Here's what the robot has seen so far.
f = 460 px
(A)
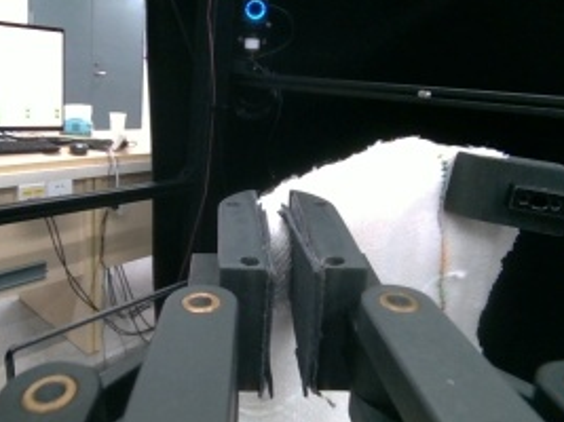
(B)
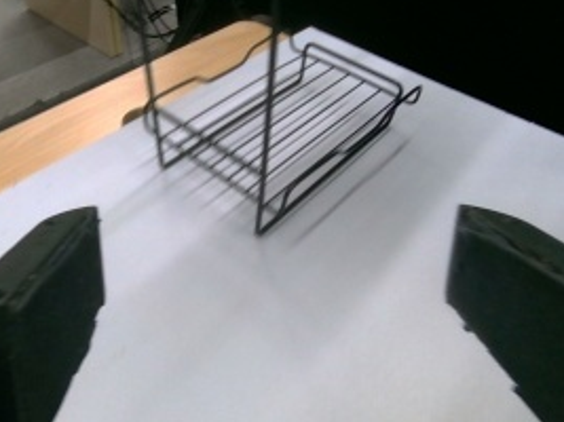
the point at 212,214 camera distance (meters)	0.4
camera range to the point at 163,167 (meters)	0.4
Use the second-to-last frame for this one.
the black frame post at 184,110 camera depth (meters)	1.3
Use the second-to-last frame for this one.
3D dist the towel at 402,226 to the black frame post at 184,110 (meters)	1.2
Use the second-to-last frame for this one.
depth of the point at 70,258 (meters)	1.5
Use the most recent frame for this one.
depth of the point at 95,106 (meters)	0.5
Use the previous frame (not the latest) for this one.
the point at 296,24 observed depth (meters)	1.3
